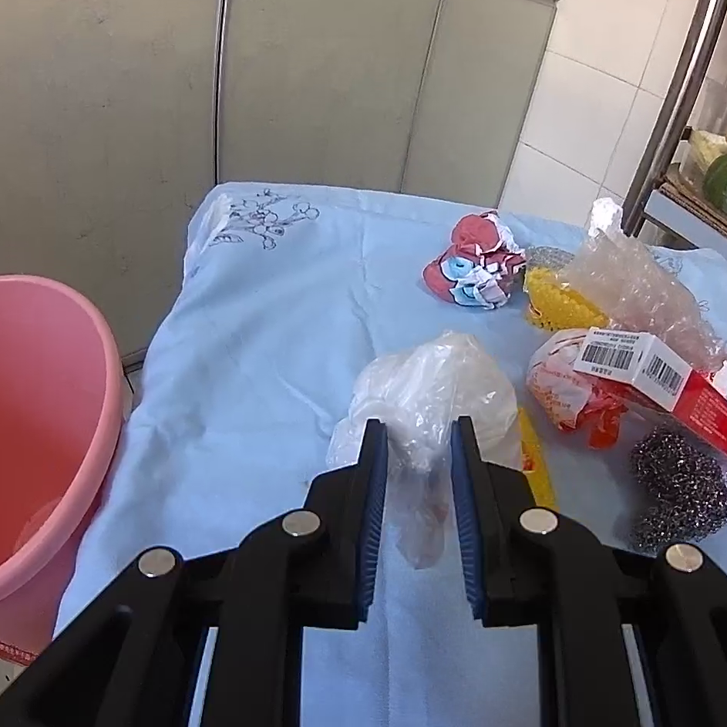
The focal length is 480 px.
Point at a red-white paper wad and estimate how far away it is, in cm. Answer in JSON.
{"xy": [473, 261], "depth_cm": 29.6}
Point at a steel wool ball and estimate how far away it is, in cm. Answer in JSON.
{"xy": [682, 489], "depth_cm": 18.9}
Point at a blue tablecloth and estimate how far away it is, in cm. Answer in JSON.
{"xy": [286, 347], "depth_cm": 25.5}
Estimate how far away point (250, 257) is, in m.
0.29
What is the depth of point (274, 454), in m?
0.20
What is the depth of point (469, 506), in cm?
8.7
